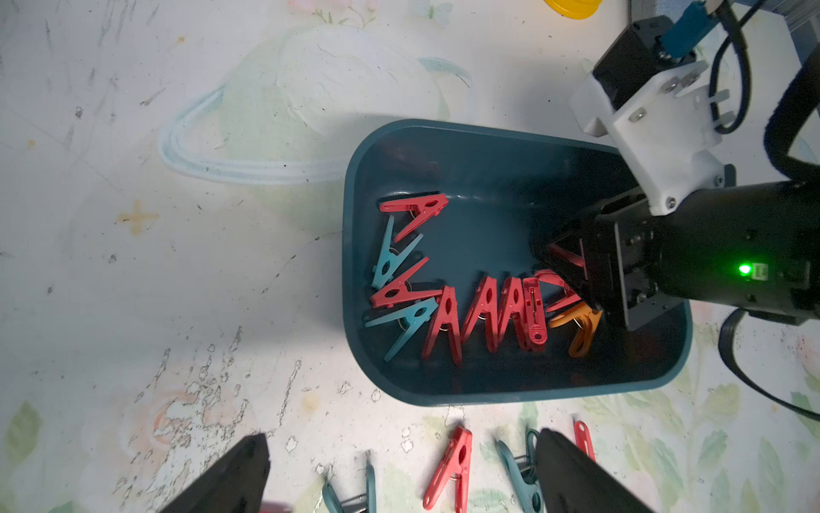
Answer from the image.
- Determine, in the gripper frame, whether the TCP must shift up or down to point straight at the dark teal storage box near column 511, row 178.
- up
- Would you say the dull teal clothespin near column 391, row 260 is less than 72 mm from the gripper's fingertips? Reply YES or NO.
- NO
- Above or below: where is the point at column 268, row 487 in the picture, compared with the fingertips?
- below
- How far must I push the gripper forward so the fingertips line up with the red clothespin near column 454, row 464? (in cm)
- ~6.2 cm
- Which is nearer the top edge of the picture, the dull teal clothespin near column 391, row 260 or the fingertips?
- the dull teal clothespin near column 391, row 260
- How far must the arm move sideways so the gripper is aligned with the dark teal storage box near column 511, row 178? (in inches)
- 3.6 in right
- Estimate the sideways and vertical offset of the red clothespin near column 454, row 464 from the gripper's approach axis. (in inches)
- 1.5 in right, 4.6 in down
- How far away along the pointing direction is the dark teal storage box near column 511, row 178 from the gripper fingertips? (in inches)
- ~7.2 in
